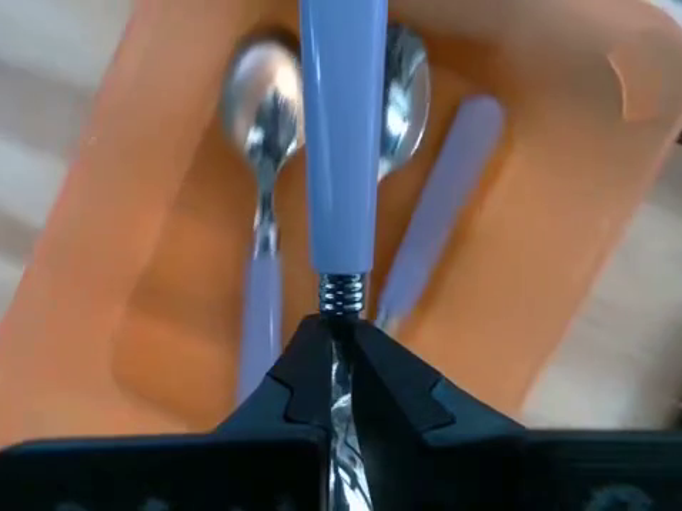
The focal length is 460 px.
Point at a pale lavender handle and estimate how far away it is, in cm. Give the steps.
Pixel: (475, 130)
Edges: (418, 203), (456, 220)
Size in pixels = √((456 − 418)² + (220 − 203)²) = 42 px
True size ≈ 1.6 cm
Depth = focal length × true size ÷ size in pixels = 460 × 1.6 ÷ 42 = 17.5 cm
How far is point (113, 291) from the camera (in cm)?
18.7
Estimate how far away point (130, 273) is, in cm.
18.6
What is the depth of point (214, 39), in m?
0.175
